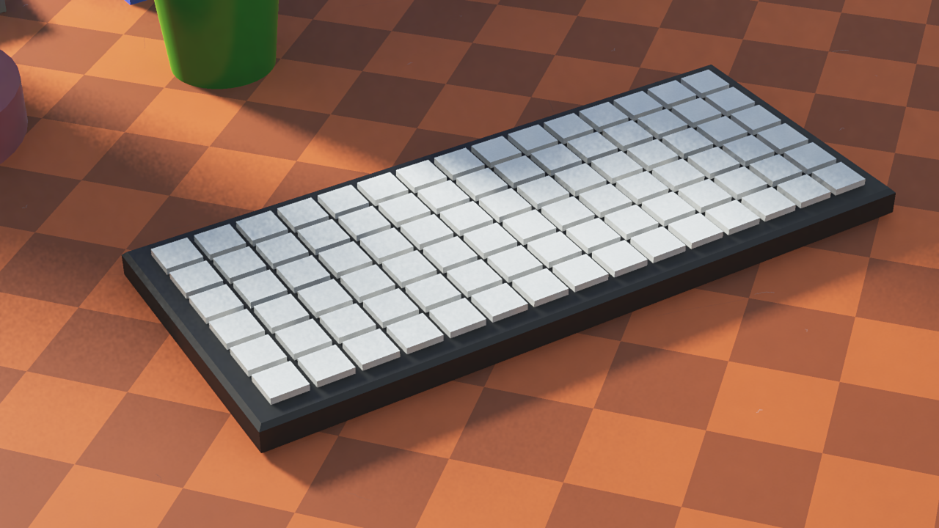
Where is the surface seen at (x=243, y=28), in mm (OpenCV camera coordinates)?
(-107, -111, 868)

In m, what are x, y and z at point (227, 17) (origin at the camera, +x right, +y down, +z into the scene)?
(-0.113, -0.115, 0.861)

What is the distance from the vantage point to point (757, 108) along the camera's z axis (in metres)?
0.836

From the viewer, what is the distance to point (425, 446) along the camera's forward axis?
2.210 ft

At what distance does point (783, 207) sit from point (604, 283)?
0.301ft

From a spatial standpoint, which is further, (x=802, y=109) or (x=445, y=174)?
(x=802, y=109)

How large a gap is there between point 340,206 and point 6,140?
0.170 metres

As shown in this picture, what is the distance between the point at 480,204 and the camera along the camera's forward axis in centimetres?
77.7

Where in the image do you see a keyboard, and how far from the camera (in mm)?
[491,249], 746 mm

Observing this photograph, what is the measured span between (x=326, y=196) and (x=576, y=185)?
10.7 centimetres

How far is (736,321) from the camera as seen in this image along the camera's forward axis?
734 mm

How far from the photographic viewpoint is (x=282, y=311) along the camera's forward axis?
0.713 m

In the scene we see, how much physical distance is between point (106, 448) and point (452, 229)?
0.175 m

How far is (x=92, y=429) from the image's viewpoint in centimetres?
68.3

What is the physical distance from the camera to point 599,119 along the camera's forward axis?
2.718 ft

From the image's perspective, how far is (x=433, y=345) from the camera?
700mm

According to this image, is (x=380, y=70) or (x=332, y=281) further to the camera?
(x=380, y=70)
